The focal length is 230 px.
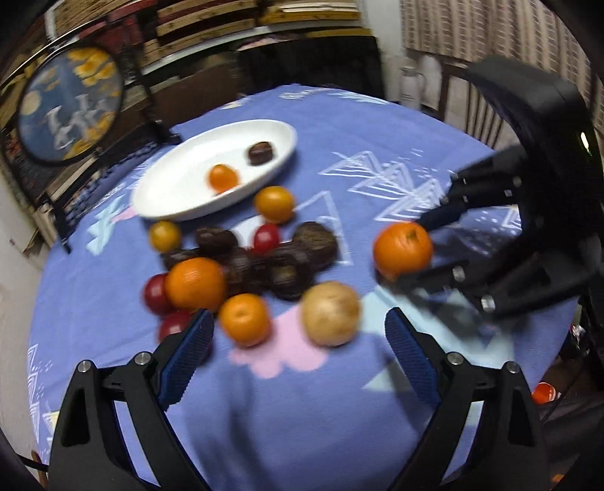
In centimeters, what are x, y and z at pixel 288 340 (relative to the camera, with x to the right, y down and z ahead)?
(-0.7, 6.3, 15.1)

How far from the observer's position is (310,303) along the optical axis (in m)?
0.138

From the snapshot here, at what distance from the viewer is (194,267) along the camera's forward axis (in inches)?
6.03

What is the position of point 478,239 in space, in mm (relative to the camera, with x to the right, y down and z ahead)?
(169, -8, 170)

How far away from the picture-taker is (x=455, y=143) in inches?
10.98

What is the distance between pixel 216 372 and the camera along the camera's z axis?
5.57 inches

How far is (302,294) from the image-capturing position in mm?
168

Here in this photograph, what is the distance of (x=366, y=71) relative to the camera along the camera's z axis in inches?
45.72

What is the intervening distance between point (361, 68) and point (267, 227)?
1550 mm

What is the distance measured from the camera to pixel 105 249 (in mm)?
265

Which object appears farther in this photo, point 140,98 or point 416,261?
point 140,98

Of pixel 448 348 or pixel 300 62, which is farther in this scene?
pixel 300 62

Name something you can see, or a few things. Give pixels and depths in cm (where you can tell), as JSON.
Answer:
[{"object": "dark brown fruit", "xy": [261, 152], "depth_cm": 28.8}, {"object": "small orange fruit", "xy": [223, 177], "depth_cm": 24.8}, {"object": "yellow-orange fruit", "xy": [274, 204], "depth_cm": 20.7}, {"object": "black stand", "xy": [70, 105]}, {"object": "white plate", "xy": [174, 196], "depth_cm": 29.3}, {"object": "tan round fruit", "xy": [331, 312], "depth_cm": 13.0}]

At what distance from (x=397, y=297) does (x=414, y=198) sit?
12.1 centimetres

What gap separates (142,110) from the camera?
402mm

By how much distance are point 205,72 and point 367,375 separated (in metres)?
1.364

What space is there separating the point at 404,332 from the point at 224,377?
12.3cm

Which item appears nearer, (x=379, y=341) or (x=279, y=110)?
(x=379, y=341)
